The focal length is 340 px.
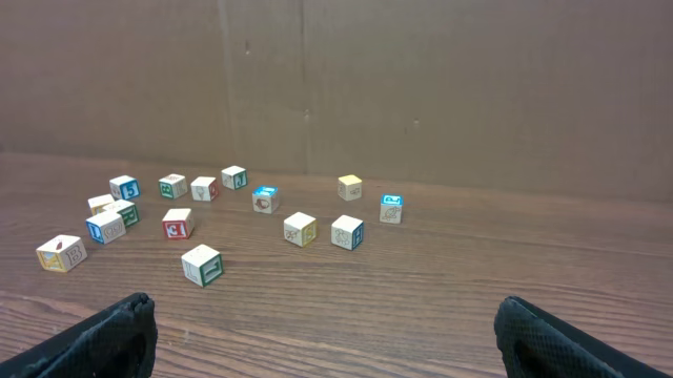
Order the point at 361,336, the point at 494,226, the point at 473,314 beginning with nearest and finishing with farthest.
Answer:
1. the point at 361,336
2. the point at 473,314
3. the point at 494,226

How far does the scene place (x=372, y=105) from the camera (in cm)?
58.2

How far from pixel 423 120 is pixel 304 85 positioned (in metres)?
0.212

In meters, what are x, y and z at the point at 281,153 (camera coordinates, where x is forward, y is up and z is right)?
(0.655, 0.065, -0.100)

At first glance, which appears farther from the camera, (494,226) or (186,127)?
(186,127)

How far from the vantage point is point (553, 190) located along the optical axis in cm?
58.5

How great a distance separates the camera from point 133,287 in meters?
0.369

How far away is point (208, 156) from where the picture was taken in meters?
0.690

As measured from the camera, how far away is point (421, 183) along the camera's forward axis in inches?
24.53

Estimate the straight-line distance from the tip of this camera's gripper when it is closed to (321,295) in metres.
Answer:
0.277

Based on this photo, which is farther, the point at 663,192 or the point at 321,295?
the point at 663,192

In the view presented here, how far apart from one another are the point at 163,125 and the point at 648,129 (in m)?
0.839

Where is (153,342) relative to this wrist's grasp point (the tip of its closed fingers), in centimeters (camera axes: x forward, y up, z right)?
(-0.2, -0.8, -4.9)

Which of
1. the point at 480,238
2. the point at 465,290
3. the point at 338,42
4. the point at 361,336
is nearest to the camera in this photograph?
the point at 361,336

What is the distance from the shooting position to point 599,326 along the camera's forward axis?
324 millimetres

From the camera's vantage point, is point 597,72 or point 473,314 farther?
point 597,72

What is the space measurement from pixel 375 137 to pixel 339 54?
0.153m

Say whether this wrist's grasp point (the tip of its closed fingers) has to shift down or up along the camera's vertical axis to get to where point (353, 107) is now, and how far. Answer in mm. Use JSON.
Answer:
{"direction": "up", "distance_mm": 173}

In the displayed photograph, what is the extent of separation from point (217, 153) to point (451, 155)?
0.448 m

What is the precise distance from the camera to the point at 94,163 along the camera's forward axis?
0.709m

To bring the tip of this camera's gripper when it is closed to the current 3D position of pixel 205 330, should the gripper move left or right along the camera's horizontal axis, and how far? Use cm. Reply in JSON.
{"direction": "left", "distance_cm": 12.0}

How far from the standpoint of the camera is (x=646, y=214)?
522 millimetres

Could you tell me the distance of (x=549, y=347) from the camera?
74 mm

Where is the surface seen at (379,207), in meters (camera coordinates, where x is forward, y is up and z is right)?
(0.536, -0.031, 0.071)

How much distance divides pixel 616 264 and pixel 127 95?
841mm

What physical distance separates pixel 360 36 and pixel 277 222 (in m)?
0.319

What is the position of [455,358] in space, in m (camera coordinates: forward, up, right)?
(0.291, -0.147, 0.105)
